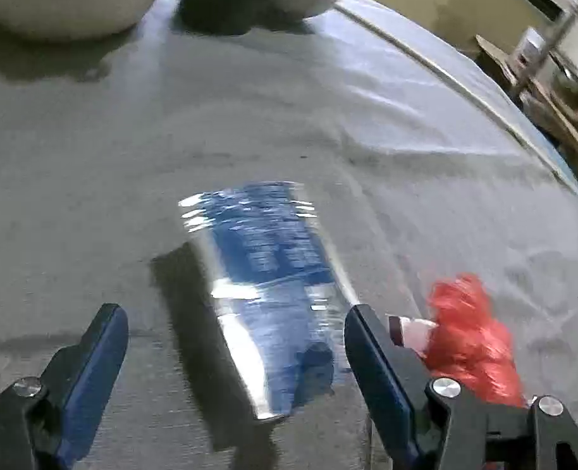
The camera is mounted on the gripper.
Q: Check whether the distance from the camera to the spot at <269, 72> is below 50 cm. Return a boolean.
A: true
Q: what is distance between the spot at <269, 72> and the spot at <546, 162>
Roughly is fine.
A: 39 cm
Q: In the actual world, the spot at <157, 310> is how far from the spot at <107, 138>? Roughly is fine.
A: 11 cm
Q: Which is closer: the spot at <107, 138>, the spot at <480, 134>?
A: the spot at <107, 138>
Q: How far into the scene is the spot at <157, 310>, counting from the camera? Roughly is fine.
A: 16 cm
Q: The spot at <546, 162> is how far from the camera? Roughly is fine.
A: 43 cm
